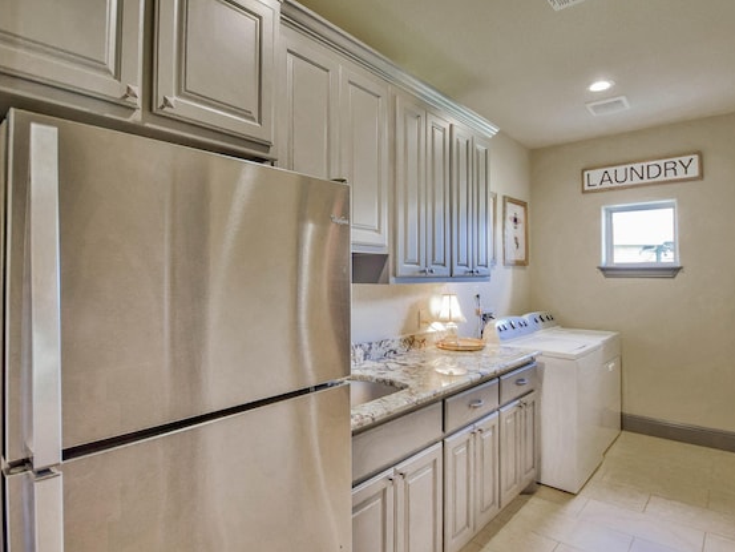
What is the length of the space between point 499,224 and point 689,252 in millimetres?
1487

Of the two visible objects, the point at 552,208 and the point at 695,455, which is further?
the point at 552,208

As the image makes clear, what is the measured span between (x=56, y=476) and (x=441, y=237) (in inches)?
75.9

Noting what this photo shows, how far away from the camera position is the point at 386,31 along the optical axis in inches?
82.9

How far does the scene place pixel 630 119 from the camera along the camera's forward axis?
332cm

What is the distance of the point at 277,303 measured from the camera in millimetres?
1058

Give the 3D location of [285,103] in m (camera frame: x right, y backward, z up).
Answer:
(-0.29, -1.50, 0.61)

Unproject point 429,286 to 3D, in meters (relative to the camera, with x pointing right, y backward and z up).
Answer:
(0.43, -2.93, -0.07)

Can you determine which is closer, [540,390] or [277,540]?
[277,540]

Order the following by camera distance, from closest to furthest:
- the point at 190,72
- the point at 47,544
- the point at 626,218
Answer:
the point at 47,544
the point at 190,72
the point at 626,218

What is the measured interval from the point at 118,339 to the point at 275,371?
1.21 ft

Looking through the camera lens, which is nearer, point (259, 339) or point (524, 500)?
point (259, 339)

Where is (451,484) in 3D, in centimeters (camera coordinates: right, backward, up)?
(37, -187, -92)

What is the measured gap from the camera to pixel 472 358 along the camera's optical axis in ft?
7.93

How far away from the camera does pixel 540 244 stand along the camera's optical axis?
13.6ft

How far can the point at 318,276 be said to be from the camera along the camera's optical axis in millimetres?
1156

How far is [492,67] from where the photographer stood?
8.16 ft

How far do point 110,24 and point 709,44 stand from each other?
109 inches

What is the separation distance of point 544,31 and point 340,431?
2112mm

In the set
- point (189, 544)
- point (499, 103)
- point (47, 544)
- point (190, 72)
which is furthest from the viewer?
point (499, 103)

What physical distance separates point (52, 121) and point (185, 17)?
0.59m

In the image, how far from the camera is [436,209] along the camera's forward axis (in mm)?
2285

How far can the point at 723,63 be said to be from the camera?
242cm
